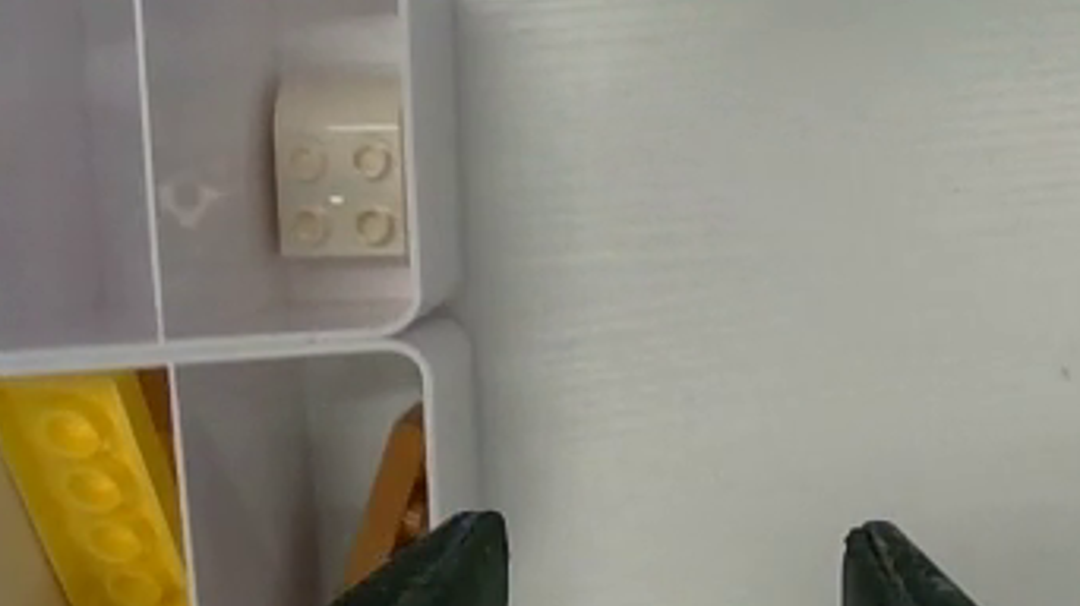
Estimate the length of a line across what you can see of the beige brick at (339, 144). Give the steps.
Physical size: about 4.9 cm
Opposite edges: (339, 71), (339, 257)
Size in the image = 257 - 71 = 186 px
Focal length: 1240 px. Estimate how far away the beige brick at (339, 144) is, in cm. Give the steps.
Depth = focal length * physical size / size in the image = 1240 * 4.9 / 186 = 32.7 cm
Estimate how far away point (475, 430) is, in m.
0.34
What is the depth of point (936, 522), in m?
0.35
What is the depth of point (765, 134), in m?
0.33
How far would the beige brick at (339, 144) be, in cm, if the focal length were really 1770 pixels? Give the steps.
Depth = focal length * physical size / size in the image = 1770 * 4.9 / 186 = 46.6 cm
